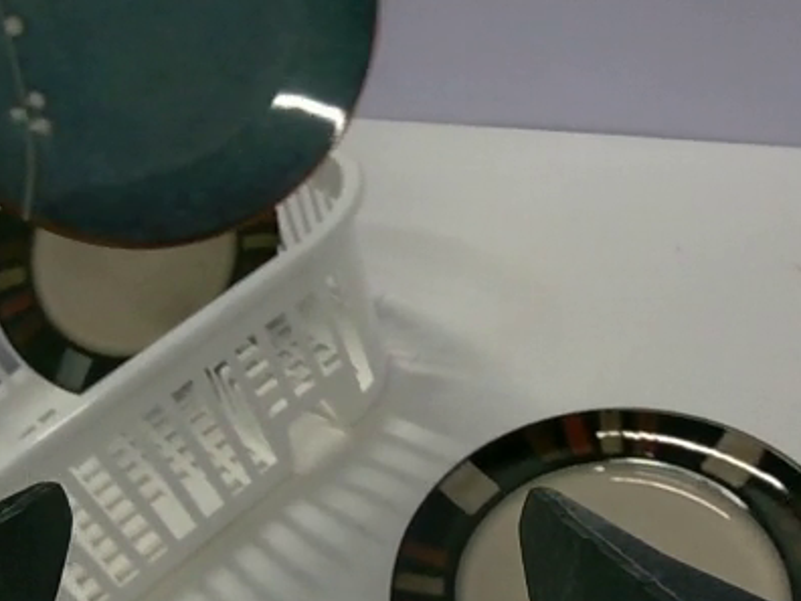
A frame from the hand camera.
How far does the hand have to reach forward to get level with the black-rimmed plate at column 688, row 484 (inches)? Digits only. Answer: 6.3
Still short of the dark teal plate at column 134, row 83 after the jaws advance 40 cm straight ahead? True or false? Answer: False
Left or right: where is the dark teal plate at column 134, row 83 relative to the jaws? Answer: left
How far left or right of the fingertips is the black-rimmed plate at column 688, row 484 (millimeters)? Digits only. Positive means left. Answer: -201
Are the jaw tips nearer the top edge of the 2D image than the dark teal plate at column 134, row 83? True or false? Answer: False
